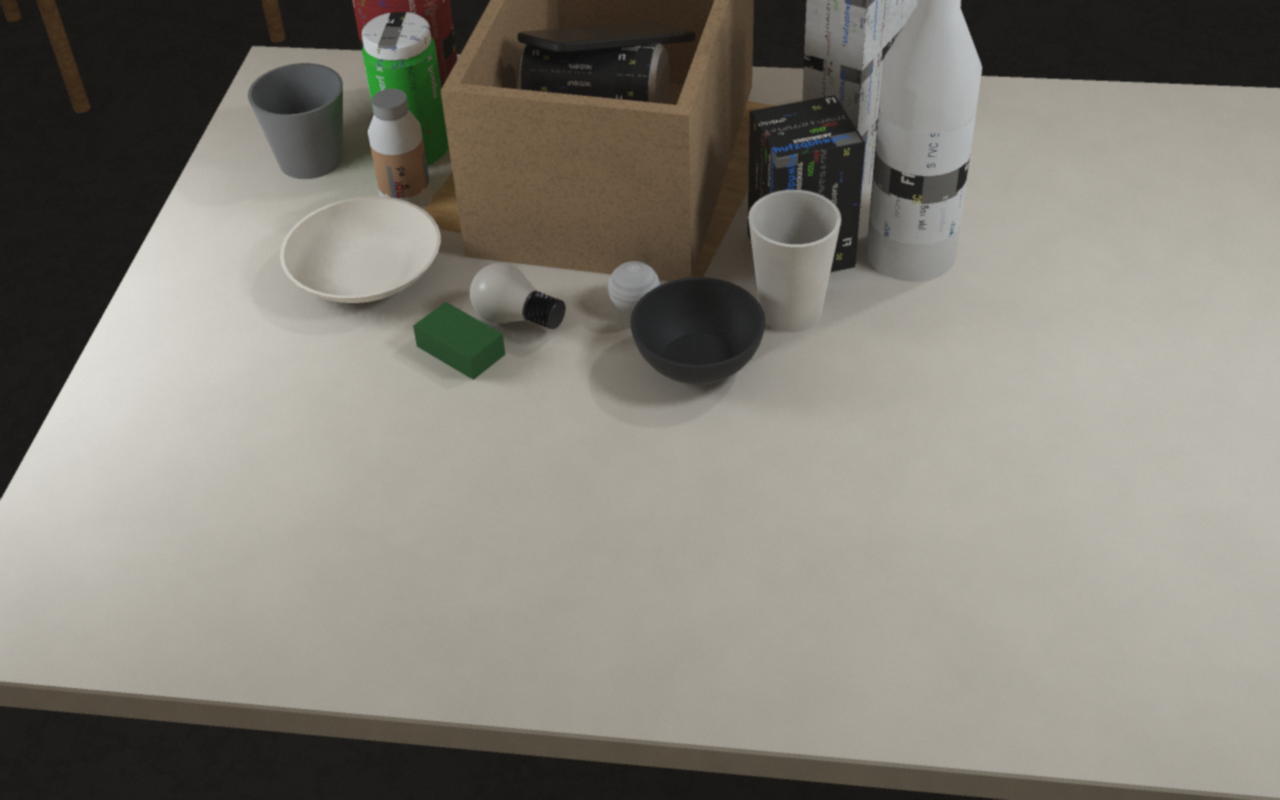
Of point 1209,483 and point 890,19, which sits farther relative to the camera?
point 890,19

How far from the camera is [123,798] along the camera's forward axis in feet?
5.842

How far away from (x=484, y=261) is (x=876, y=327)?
0.341 meters

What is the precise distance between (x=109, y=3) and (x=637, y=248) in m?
2.110

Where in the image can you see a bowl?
(697, 329)

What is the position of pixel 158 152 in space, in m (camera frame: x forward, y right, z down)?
(2.675, -0.823, -0.423)

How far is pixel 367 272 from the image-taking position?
4.398 ft

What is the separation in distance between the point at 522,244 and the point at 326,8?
72.48 inches

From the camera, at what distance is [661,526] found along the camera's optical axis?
1.132 metres

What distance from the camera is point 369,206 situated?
1375 millimetres

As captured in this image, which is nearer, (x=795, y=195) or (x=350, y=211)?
(x=795, y=195)

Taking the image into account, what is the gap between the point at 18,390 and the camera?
2.267m

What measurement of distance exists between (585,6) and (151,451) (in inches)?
23.59

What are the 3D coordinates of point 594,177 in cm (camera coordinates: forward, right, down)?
(126.3, -3.7, -18.0)

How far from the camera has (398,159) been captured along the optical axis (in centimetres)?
136.5

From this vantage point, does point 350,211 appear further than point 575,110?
Yes

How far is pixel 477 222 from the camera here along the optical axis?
4.347 feet

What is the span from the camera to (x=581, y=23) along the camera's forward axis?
1505mm
